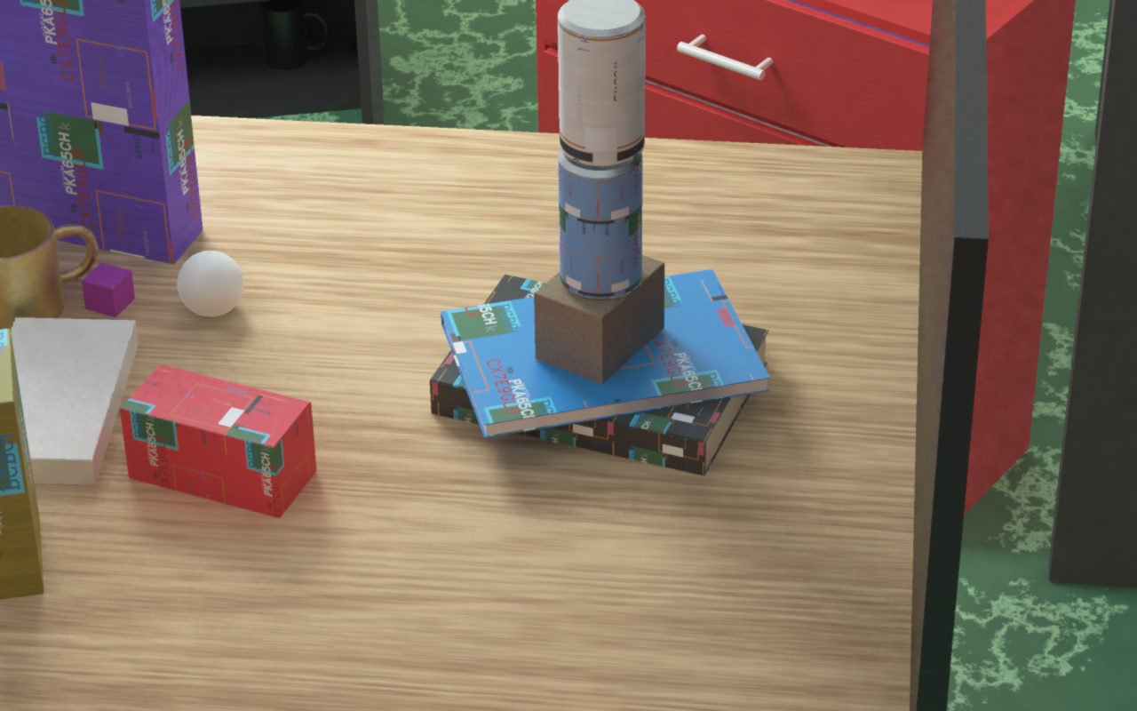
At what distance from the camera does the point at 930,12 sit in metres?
2.996

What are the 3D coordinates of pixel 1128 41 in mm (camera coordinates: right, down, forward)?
(555, -311, 2847)

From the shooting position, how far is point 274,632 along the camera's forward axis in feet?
7.023

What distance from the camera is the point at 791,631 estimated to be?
2134 millimetres

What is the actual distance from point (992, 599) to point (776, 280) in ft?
2.845

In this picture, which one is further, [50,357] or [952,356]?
[50,357]

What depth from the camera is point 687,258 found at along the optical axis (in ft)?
8.317

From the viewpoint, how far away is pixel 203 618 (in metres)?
2.154

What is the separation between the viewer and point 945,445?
1.775 m

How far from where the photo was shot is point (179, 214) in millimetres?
2526

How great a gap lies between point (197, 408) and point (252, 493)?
0.261 feet

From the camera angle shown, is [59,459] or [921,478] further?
[59,459]

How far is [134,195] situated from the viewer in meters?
2.506

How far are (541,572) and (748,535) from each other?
0.166 meters

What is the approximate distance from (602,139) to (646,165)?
18.33 inches

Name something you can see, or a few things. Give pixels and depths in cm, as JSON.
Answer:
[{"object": "can", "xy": [601, 81], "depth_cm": 216.5}, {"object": "block", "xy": [108, 290], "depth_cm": 245.5}]

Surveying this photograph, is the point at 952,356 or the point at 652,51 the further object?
the point at 652,51

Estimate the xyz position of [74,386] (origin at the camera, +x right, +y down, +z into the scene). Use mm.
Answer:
(-404, 25, 2349)
